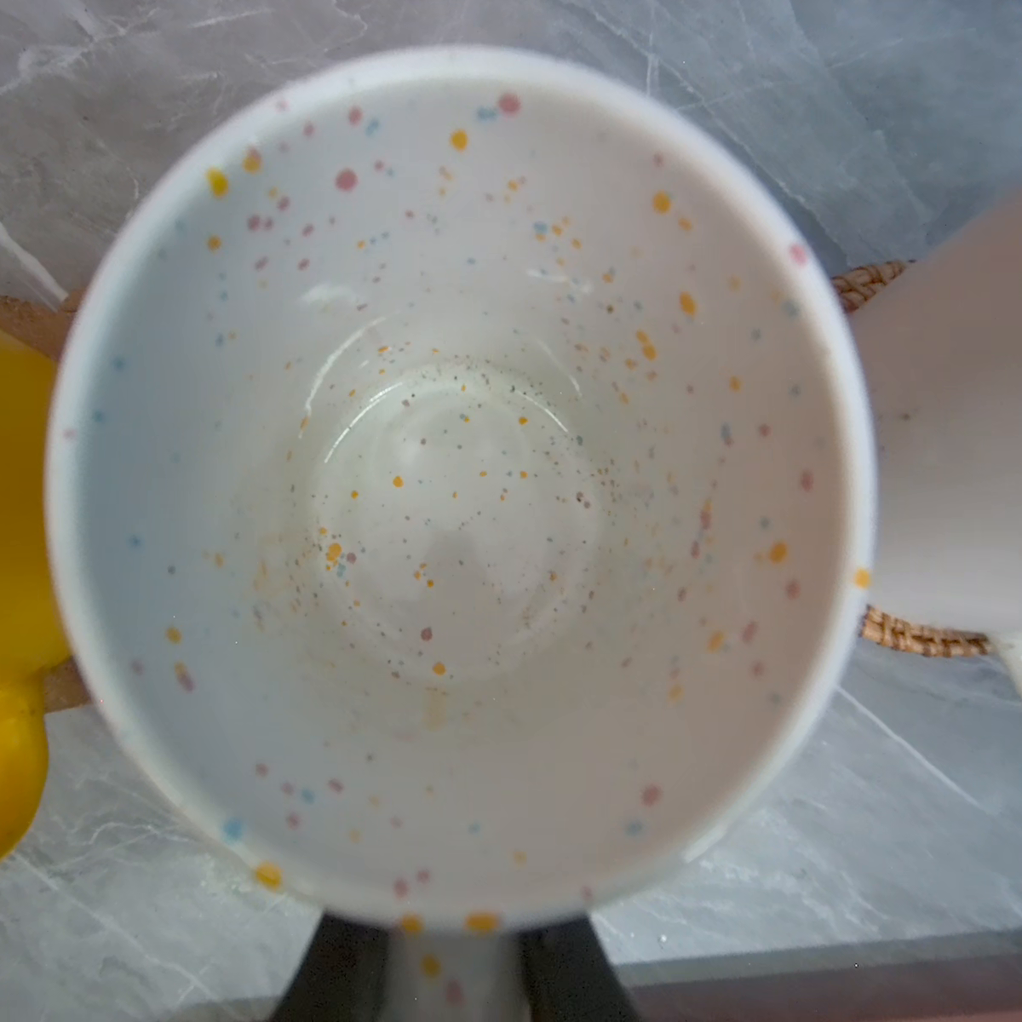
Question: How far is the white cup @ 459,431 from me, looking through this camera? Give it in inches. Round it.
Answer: 5 inches from the camera.

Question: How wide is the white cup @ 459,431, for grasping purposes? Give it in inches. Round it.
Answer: Around 3 inches across.

